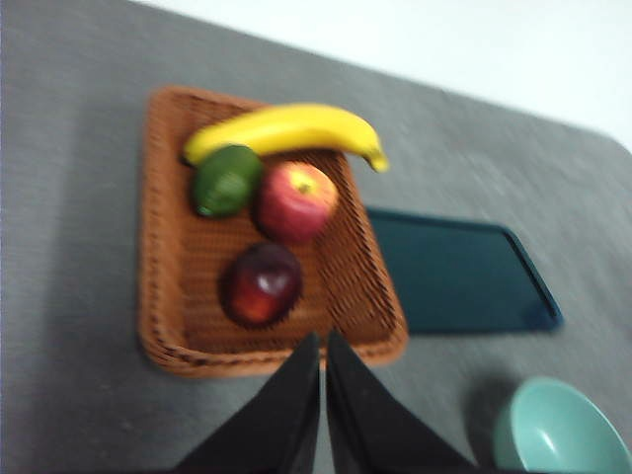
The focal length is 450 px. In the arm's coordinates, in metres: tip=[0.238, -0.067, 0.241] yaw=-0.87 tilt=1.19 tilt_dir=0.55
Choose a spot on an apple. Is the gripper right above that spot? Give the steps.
Apple: pixel (297, 200)
Where the gripper would land: below the picture
Error right in the picture ≈ 0.026 m
Error up in the picture ≈ 0.229 m
Picture right, in the arm's axes = (cos(yaw), sin(yaw)) = (cos(-0.87), sin(-0.87)) = (0.645, -0.764)
Picture up, in the arm's axes = (-sin(yaw), cos(yaw)) = (0.764, 0.645)
Move = error right * picture right + error up * picture up = 0.026 * (0.645, -0.764) + 0.229 * (0.764, 0.645) = (0.192, 0.128) m
Goal = tip + move = (0.238, -0.067) + (0.192, 0.128) = (0.430, 0.061) m
Distance to move = sqrt(0.192^2 + 0.128^2) = 0.231 m
Lined up (within 0.02 m)? 0.231 >= 0.02, so no
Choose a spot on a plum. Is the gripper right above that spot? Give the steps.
Plum: pixel (262, 282)
Where the gripper would land: below the picture
Error right in the picture ≈ 0.008 m
Error up in the picture ≈ 0.144 m
Picture right, in the arm's axes = (cos(yaw), sin(yaw)) = (cos(-0.87), sin(-0.87)) = (0.645, -0.764)
Picture up, in the arm's axes = (-sin(yaw), cos(yaw)) = (0.764, 0.645)
Move = error right * picture right + error up * picture up = 0.008 * (0.645, -0.764) + 0.144 * (0.764, 0.645) = (0.115, 0.087) m
Goal = tip + move = (0.238, -0.067) + (0.115, 0.087) = (0.353, 0.020) m
Distance to move = sqrt(0.115^2 + 0.087^2) = 0.144 m
Lined up (within 0.02 m)? 0.144 >= 0.02, so no
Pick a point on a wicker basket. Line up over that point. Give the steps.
Wicker basket: pixel (163, 248)
Where the gripper would land: below the picture
Error right in the picture ≈ -0.065 m
Error up in the picture ≈ 0.157 m
Picture right, in the arm's axes = (cos(yaw), sin(yaw)) = (cos(-0.87), sin(-0.87)) = (0.645, -0.764)
Picture up, in the arm's axes = (-sin(yaw), cos(yaw)) = (0.764, 0.645)
Move = error right * picture right + error up * picture up = -0.065 * (0.645, -0.764) + 0.157 * (0.764, 0.645) = (0.078, 0.151) m
Goal = tip + move = (0.238, -0.067) + (0.078, 0.151) = (0.316, 0.084) m
Distance to move = sqrt(0.078^2 + 0.151^2) = 0.170 m
Lined up before moving (within 0.02 m)? 0.170 >= 0.02, so no
